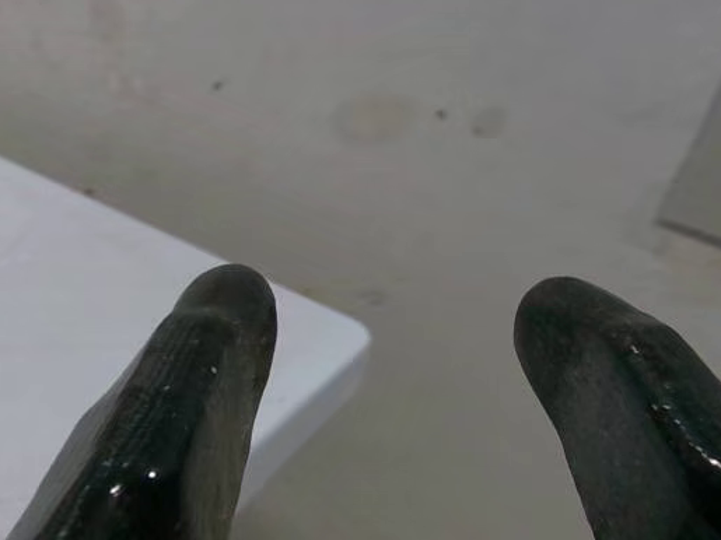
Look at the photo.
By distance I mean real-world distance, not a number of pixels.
the point at column 528, row 351 / the point at column 587, row 94 distance	39.5 cm.
the point at column 16, row 252 camera distance	41.8 cm.
3D dist the point at column 16, row 252 to the point at column 352, row 3	34.3 cm.
the point at column 352, row 3 distance from viewpoint	50.0 cm.
the point at column 619, row 519 vs the point at column 528, row 351 nearer camera	The point at column 619, row 519.
depth to the point at column 403, row 174	52.5 cm.
the point at column 700, row 262 distance from lens	43.3 cm.
the point at column 587, row 94 depth (from camera)	43.6 cm.
